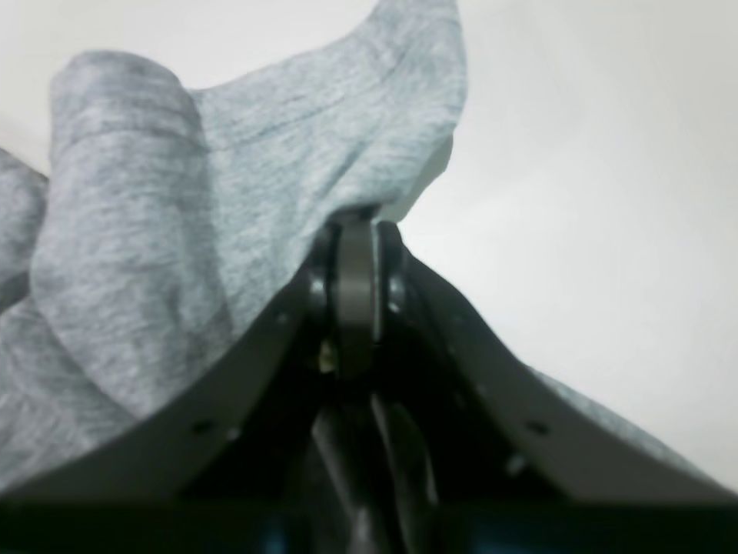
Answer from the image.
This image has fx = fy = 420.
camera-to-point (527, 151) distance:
141mm
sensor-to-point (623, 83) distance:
140mm
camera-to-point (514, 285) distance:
138mm
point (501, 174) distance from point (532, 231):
22mm
